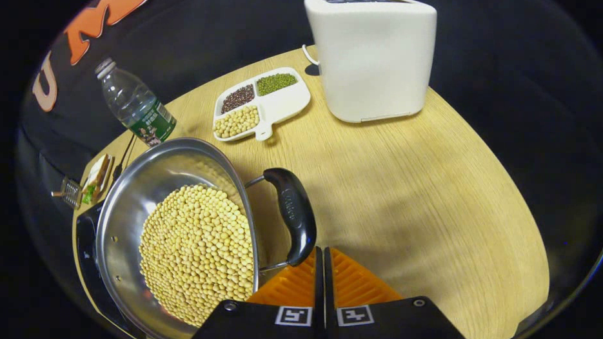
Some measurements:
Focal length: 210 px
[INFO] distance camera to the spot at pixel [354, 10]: 4.3 inches.
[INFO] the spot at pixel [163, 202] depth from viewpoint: 9.0 inches.
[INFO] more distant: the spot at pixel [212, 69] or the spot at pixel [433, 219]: The spot at pixel [212, 69].
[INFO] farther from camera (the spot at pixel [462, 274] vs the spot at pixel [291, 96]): The spot at pixel [291, 96].
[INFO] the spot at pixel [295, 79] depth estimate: 11.4 inches.
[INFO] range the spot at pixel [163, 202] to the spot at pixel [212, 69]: 16.7 inches.
